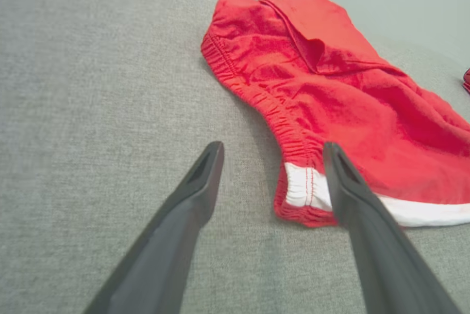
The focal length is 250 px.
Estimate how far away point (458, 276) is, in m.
0.178
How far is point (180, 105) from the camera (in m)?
0.175
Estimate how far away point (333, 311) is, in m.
0.137
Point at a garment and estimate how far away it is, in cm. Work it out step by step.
Pixel: (349, 98)
Endpoints: (209, 26), (441, 224)
Size in the image = √((441 - 209)² + (224 - 26)²) = 305 px
Physical size ≈ 24.4 cm
Depth = focal length · physical size / size in the image = 250 · 24.4 / 305 = 20.0 cm
